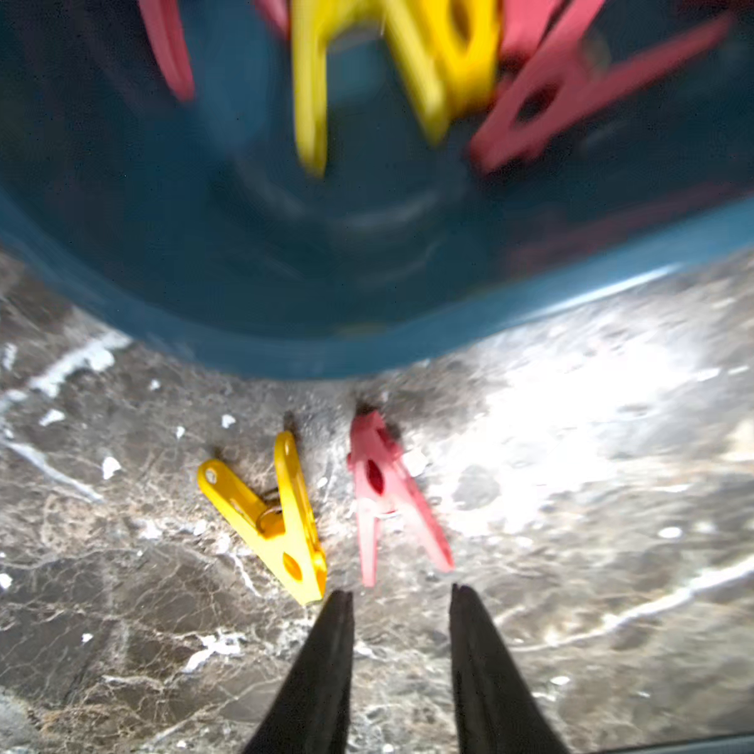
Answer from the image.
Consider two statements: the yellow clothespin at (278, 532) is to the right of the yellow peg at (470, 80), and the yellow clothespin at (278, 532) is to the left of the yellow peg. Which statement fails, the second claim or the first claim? The first claim
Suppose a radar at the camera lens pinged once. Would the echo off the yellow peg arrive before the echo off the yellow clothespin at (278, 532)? Yes
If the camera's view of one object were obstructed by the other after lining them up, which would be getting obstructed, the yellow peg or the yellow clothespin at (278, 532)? The yellow clothespin
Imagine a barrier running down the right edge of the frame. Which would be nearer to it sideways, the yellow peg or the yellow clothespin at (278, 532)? The yellow peg
